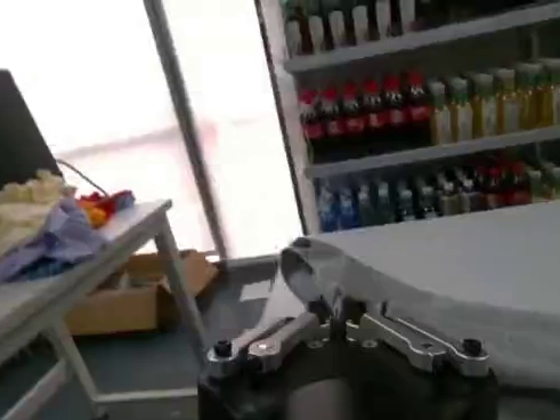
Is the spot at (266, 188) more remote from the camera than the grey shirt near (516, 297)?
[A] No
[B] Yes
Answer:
[B] Yes
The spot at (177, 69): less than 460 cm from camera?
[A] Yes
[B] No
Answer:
[A] Yes
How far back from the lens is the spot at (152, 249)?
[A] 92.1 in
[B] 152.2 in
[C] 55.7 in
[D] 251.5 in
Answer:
[A] 92.1 in
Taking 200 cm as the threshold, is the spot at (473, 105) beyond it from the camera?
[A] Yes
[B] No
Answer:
[B] No
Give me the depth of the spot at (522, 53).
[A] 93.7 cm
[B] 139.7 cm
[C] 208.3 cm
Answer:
[B] 139.7 cm
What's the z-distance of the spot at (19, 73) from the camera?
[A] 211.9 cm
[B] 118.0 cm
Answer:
[A] 211.9 cm
